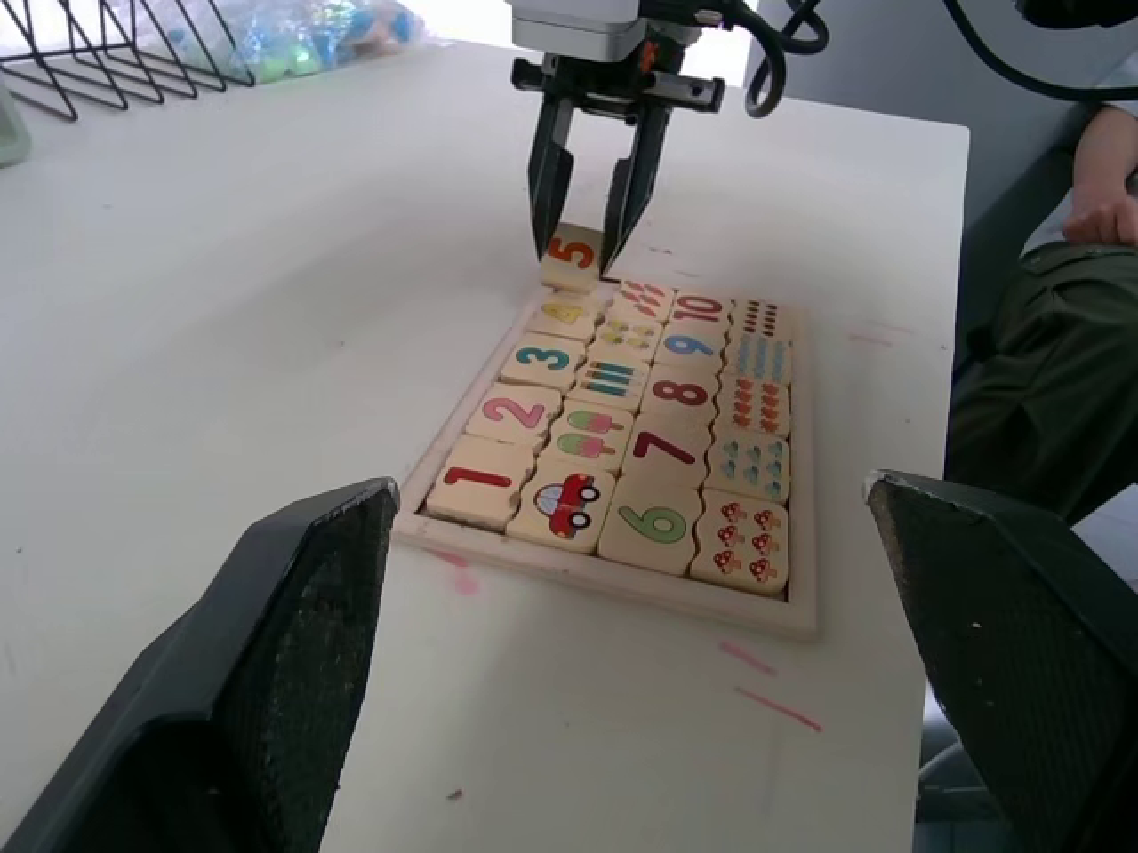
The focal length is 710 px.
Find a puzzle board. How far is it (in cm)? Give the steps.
Pixel: (626, 452)
Opposite edges: (464, 396), (812, 477)
Size in pixels = √((812 − 464)² + (477 − 396)²) = 357 px
Real size ≈ 12.9 cm
Distance from the camera = focal length × real size ÷ size in pixels = 710 × 12.9 ÷ 357 = 25.7 cm
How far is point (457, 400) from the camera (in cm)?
26.4
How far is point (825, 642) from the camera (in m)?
0.19
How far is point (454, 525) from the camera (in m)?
0.21
